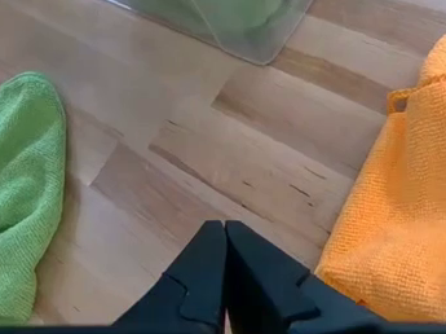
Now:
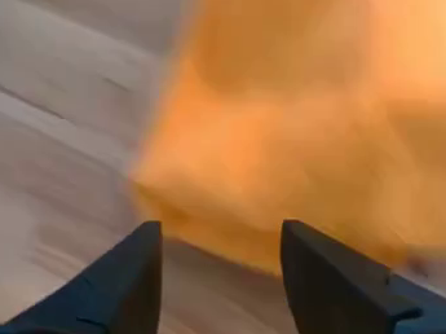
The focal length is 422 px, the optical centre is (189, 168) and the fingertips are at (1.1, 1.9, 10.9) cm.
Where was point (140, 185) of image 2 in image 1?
[333, 278]
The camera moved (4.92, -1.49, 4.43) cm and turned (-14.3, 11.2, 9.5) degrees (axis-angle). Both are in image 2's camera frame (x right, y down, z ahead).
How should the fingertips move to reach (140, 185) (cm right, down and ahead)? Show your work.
In image 1: (333, 278)
Lens distortion: small
Corrected for the turn = (333, 278) rotated by (14.3, -11.2, -9.5) degrees = (250, 151)
Parallax in x = 250 - 140 = 110 px
Pixels from centre = 250 - 189 = 61 px
Depth = (focal length * move right - pixels from centre * move ahead) / parallax = (422 * 4.92 - 61 * 4.43) / 110 = (2076.24 - 270.23) / 110 = 1806.01 / 110 = 16.4 cm
Right of the camera = (x - centre x) * depth / focal length = (140 - 189) * 16.4 / 422 = -1.9 cm
Down from the camera = (y - centre y) * depth / focal length = (185 - 168) * 16.4 / 422 = 0.7 cm
Offset = (right, down, depth) - fingertips = (-1.9, 0.7, 16.4) - (1.1, 1.9, 10.9) = (-3.0, -1.2, 5.5) cm
Between the fingers? no
